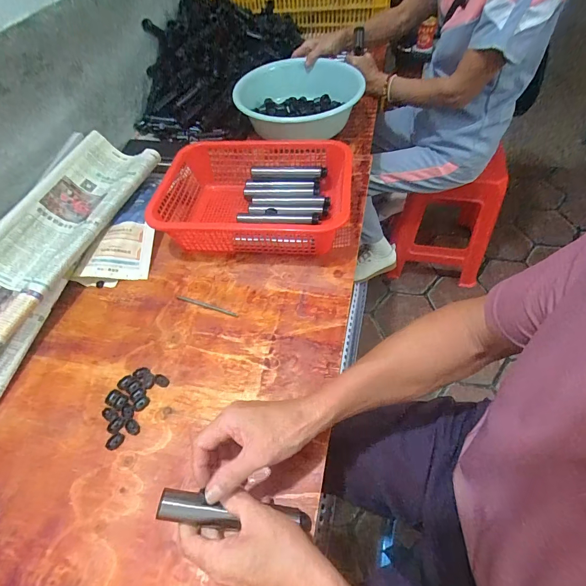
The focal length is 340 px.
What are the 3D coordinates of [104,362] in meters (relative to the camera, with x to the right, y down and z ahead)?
(-0.280, 0.103, 0.510)

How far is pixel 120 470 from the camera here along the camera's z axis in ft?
1.376

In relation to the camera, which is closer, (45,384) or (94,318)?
(45,384)

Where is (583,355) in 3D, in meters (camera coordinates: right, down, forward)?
(0.212, 0.045, 0.250)

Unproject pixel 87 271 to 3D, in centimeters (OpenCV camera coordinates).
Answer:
(-35.4, -3.7, 59.1)

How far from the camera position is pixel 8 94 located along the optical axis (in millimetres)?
576

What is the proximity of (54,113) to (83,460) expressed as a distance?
64.2cm

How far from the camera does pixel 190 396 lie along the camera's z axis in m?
0.469

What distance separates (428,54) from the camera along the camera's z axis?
1276 millimetres

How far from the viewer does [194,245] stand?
2.023 ft

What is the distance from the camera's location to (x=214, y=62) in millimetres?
921

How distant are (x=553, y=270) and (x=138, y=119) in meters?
0.927

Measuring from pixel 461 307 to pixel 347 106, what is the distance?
1.786 ft

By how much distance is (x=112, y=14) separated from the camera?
30.50 inches

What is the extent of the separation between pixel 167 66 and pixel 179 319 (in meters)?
0.737

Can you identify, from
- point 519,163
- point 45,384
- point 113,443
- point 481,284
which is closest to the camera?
point 113,443

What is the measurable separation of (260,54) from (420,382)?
99.4 cm

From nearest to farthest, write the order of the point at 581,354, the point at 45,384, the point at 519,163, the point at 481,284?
1. the point at 581,354
2. the point at 45,384
3. the point at 481,284
4. the point at 519,163

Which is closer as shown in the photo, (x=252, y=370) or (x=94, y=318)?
(x=252, y=370)

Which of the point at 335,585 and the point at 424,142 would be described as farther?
the point at 424,142

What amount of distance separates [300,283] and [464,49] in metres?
0.651

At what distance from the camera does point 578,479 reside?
22.2 centimetres

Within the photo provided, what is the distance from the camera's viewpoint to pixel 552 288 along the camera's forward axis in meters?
0.296
